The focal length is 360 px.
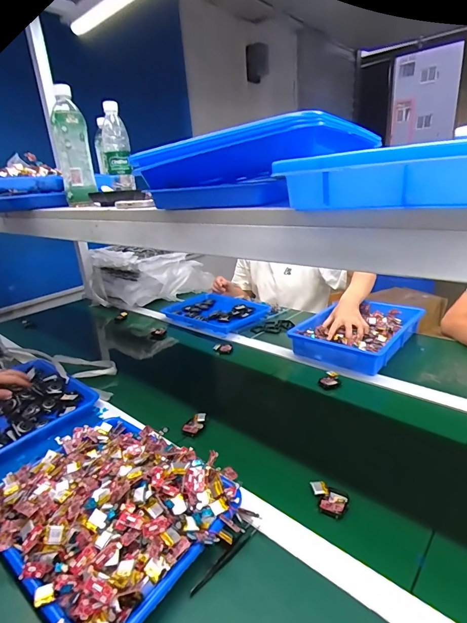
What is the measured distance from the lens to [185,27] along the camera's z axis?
6.364 ft

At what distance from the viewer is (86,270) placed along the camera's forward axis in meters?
1.464

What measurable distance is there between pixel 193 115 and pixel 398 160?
2.335 metres

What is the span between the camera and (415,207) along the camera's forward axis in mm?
276

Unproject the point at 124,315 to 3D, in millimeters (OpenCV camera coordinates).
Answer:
(-390, 15, 1288)

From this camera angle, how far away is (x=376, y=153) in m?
0.270

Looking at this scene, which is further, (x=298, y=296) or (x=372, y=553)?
(x=298, y=296)

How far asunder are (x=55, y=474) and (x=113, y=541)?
0.572 feet

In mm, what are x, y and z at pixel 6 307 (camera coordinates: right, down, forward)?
(-1148, -19, 1816)

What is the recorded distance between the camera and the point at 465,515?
0.999m

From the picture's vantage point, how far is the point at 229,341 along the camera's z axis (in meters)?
1.030

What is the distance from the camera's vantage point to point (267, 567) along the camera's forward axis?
43.9 cm

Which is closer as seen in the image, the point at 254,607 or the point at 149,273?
the point at 254,607

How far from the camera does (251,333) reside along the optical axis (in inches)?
43.01

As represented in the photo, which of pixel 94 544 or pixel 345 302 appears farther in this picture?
pixel 345 302

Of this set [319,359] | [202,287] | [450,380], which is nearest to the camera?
[450,380]

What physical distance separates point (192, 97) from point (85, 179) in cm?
182.6

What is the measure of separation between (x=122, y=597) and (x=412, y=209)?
48.2 centimetres

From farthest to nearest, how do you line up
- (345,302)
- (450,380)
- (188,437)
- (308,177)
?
(345,302), (450,380), (188,437), (308,177)

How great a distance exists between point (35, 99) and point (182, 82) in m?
1.155

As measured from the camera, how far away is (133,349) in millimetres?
1361

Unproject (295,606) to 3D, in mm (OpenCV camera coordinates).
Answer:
(71, 340, 414)

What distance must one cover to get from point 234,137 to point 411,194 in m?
0.173
